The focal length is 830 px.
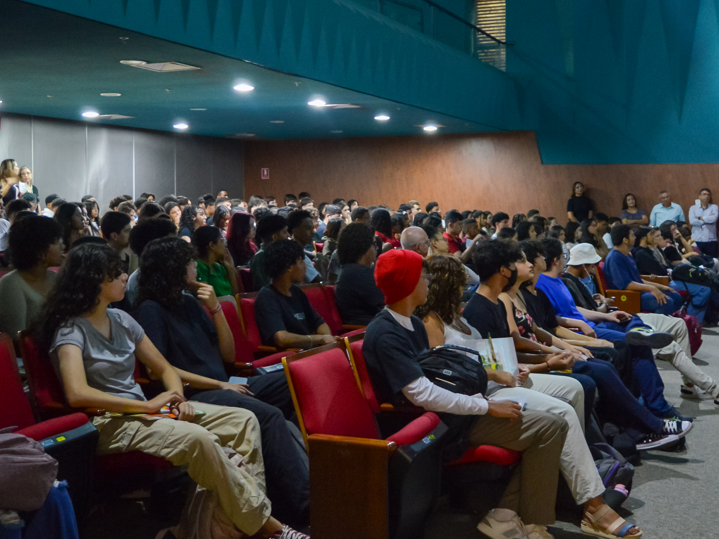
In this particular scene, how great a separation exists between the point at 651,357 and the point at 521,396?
1894mm

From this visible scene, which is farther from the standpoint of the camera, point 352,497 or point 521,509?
point 521,509

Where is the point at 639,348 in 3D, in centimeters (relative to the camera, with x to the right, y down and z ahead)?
(170, 48, 492)

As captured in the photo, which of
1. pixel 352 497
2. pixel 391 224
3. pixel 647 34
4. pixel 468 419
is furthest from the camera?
pixel 647 34

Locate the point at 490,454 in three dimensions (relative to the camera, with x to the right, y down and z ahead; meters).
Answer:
(0.51, 0.72, 3.21)

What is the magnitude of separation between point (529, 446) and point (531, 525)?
1.00ft

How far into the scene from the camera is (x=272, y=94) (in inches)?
385

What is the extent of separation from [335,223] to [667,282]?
3373 millimetres

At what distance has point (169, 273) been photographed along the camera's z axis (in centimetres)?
366

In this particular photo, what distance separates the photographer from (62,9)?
5.34 meters

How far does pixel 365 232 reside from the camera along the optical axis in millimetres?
5126

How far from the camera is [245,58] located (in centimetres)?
727

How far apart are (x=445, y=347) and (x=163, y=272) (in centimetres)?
128

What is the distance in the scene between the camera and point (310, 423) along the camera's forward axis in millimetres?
2953

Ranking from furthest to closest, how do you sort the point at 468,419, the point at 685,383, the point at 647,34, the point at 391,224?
the point at 647,34 → the point at 391,224 → the point at 685,383 → the point at 468,419

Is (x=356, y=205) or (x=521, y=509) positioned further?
(x=356, y=205)

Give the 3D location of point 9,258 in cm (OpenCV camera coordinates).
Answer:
(-168, -5, 411)

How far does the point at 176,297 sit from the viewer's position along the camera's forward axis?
12.2ft

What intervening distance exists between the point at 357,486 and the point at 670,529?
1553mm

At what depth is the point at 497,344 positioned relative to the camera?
366 cm

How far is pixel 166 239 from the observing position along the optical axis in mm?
3732

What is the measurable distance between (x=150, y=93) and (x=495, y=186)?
7424 mm
